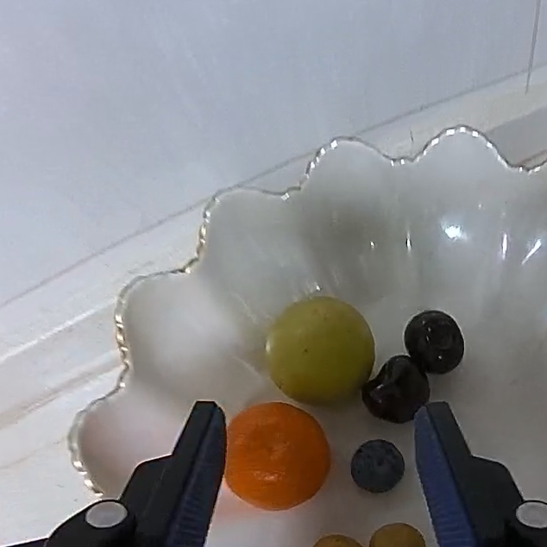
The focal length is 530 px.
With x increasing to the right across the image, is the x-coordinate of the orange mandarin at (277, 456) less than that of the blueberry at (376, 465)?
yes
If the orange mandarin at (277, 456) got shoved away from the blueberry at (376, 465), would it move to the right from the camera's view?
no
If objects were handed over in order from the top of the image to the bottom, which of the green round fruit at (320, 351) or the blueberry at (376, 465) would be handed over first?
the green round fruit
